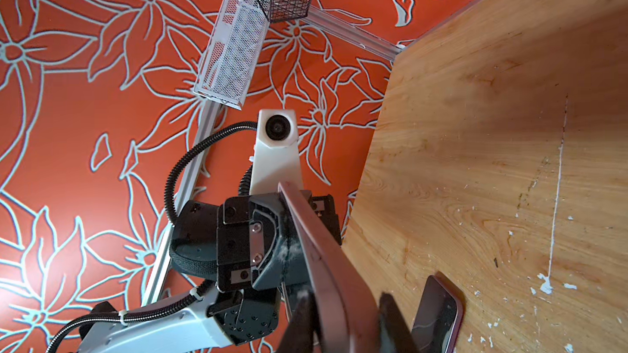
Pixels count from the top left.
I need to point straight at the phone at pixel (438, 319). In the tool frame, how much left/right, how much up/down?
11.5 cm to the right and 25.3 cm down

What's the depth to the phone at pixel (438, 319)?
about 35.5 cm

